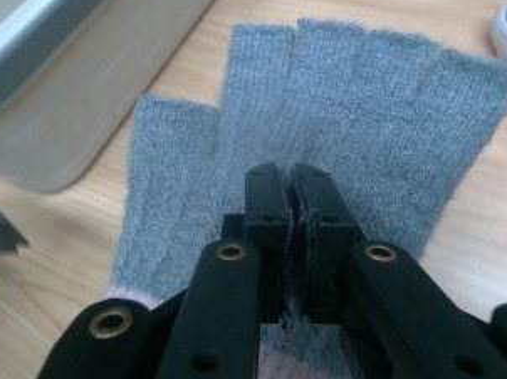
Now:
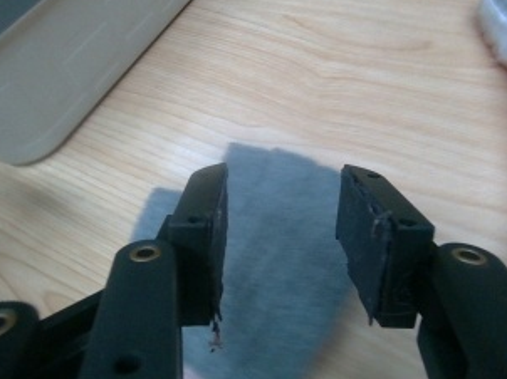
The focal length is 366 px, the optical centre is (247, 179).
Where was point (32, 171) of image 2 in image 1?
[59, 199]
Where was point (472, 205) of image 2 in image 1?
[500, 224]
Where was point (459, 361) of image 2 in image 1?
on the gripper
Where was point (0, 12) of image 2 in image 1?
[36, 48]
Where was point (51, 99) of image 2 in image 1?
[78, 127]
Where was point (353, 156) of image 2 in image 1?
hidden
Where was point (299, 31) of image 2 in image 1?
hidden
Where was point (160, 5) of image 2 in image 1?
[175, 24]
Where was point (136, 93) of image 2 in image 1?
hidden
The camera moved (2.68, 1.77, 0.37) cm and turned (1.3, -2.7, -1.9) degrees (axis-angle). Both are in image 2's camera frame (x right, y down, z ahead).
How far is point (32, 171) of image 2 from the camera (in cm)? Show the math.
Same point in image 1: (59, 199)
Lens distortion: small
With the camera's turn undone = (59, 199) rotated by (-1.3, 2.7, 1.9) degrees = (79, 201)
Shift in x = 79 - 32 = 47 px
Pixels from centre = 79 - 247 = -168 px
Depth = (focal length * move right - pixels from centre * move ahead) / shift = (366 * 2.68 - (-168) * 0.37) / 47 = (980.88 - (-62.16)) / 47 = 1043.04 / 47 = 22.2 cm
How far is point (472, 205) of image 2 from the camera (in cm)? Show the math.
Same point in image 1: (500, 224)
Lens distortion: small
With the camera's turn undone = (500, 224) rotated by (-1.3, 2.7, 1.9) degrees = (525, 243)
Shift in x = 525 - 472 = 53 px
Pixels from centre = 525 - 247 = 278 px
Depth = (focal length * move right - pixels from centre * move ahead) / shift = (366 * 2.68 - 278 * 0.37) / 53 = (980.88 - 102.86) / 53 = 878.02 / 53 = 16.6 cm
